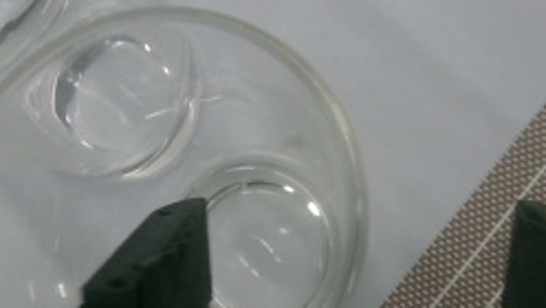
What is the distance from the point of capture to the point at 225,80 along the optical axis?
177 millimetres

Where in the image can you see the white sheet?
[421,31]

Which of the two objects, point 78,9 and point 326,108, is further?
point 78,9

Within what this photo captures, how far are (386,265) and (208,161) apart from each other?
0.070 meters

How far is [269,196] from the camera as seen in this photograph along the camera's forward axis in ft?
0.522

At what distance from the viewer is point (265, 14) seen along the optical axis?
0.592ft

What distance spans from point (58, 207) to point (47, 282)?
0.026 m

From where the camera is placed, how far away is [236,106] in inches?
6.81

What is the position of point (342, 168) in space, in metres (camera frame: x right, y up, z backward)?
(0.023, -0.005, -0.159)

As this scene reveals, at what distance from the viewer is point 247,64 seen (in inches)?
6.95

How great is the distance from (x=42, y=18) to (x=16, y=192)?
6.7 cm

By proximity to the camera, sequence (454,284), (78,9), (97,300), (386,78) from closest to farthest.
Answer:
1. (97,300)
2. (454,284)
3. (386,78)
4. (78,9)

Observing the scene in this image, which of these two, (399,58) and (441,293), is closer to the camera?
(441,293)

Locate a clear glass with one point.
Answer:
[269, 256]

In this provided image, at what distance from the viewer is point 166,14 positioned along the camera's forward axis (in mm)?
188

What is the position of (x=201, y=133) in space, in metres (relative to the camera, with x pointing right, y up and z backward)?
(-0.025, 0.007, -0.173)

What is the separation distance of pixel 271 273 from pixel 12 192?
0.102 m

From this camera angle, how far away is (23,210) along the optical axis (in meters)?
0.180

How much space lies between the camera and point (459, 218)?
146mm
